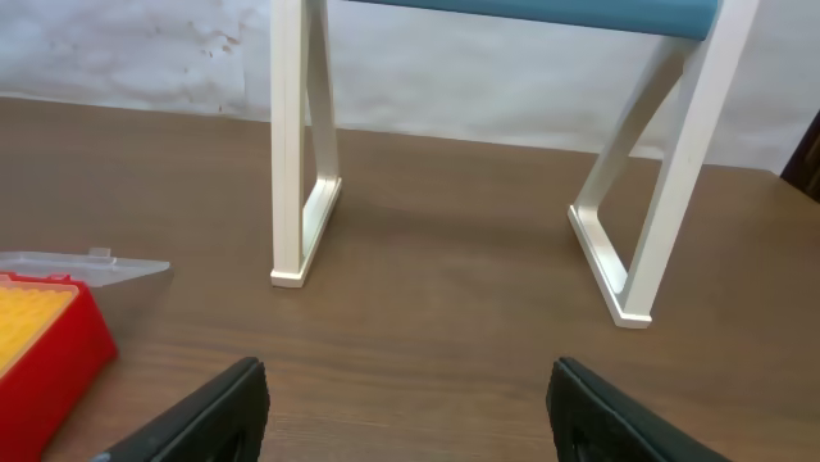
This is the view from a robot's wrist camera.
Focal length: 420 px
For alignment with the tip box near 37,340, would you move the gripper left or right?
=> left
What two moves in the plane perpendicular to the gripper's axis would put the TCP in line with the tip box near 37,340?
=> Left 19.3 cm / down 7.4 cm
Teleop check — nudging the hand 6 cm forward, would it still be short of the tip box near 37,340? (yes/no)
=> Yes
